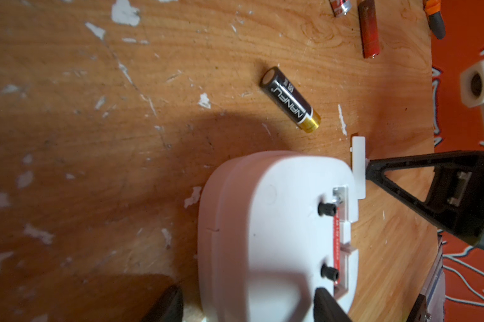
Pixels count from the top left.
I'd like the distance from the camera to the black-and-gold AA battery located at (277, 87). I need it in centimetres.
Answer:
12.2 centimetres
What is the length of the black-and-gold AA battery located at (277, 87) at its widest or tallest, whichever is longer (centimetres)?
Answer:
4.9 centimetres
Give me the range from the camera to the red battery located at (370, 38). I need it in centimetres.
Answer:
20.9 centimetres
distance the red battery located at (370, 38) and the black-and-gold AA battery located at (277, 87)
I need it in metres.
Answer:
0.157 metres
